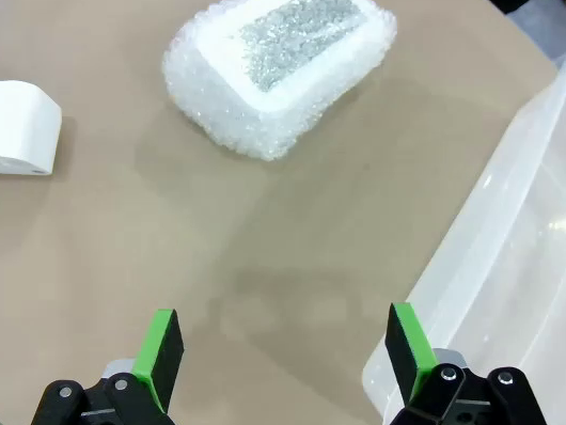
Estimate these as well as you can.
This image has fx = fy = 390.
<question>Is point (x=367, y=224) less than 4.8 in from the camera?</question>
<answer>nope</answer>
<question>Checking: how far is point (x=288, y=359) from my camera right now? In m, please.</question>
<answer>Estimated at 0.258 m.</answer>
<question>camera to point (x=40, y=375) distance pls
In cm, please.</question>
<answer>Estimated at 22.6 cm.</answer>
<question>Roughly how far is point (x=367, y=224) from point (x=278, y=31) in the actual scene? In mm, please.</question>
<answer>roughly 148 mm</answer>
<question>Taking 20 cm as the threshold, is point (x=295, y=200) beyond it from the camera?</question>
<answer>yep</answer>
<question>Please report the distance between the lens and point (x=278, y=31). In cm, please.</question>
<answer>The camera is 21.7 cm from point (x=278, y=31).</answer>
